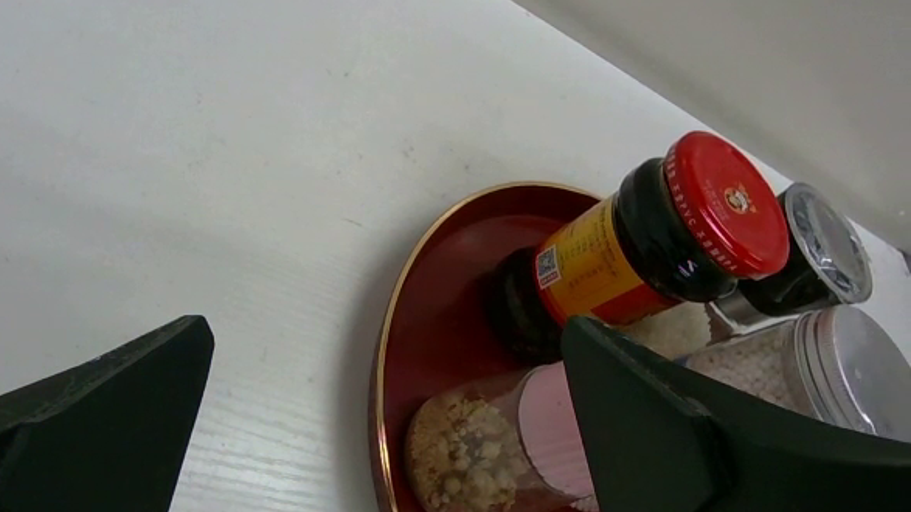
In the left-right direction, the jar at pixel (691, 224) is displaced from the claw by 113mm right.
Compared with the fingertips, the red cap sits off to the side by 132mm right.
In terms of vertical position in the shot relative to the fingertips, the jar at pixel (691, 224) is further up.
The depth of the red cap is 235mm.
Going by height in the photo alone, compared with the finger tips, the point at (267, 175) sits higher.
